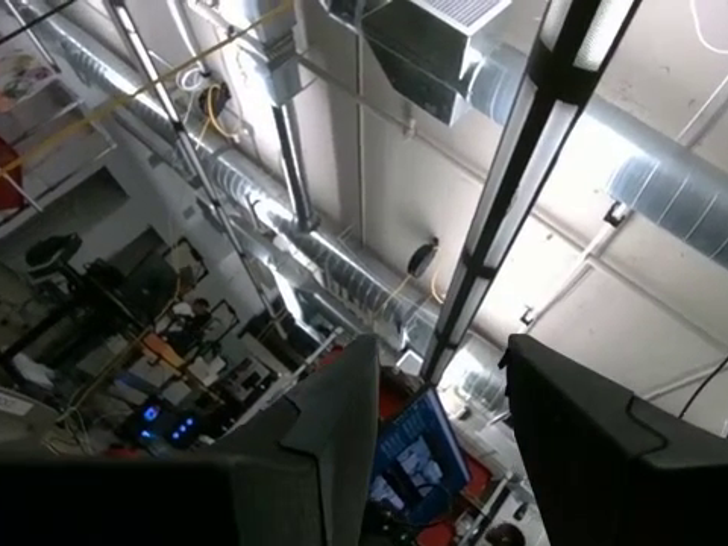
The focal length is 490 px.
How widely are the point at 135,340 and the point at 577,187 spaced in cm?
369.7

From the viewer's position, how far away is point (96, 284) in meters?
4.058

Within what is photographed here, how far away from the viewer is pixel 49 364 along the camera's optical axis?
4123mm

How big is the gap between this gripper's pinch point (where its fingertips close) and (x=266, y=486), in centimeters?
6.8

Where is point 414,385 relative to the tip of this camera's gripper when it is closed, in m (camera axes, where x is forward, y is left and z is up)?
(2.545, -0.262, -0.593)

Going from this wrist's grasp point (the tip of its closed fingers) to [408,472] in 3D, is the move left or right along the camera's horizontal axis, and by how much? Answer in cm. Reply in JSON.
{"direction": "right", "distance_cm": 11.8}

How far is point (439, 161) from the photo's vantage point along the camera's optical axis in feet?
11.274

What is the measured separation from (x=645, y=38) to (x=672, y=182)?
23.33 inches

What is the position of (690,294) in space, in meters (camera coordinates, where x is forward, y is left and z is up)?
(2.729, -1.909, -0.128)

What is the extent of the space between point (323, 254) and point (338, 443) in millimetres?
5198

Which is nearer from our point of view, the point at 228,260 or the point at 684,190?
the point at 684,190

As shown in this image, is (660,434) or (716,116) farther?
(716,116)

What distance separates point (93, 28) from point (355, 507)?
6.004 m

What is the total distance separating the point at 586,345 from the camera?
3.714 metres

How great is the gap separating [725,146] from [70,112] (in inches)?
147.80

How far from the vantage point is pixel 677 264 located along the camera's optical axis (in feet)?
8.722

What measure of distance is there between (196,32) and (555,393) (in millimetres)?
4597

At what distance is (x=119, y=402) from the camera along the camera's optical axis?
15.639 feet

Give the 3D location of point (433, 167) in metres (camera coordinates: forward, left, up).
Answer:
(3.515, -0.500, 0.756)

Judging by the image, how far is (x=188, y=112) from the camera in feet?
16.933

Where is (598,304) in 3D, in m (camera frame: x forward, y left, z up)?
(3.302, -1.628, -0.216)

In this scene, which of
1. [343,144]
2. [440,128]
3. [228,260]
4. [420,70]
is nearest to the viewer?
[420,70]

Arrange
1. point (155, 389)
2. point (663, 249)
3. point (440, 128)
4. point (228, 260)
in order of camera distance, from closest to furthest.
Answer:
1. point (663, 249)
2. point (440, 128)
3. point (155, 389)
4. point (228, 260)

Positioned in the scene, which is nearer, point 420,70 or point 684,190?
point 684,190

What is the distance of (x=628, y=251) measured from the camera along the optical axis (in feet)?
9.271

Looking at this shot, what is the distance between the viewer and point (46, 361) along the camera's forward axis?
4.097m

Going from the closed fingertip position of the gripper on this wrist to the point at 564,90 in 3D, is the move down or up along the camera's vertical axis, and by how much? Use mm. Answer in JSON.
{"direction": "up", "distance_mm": 565}
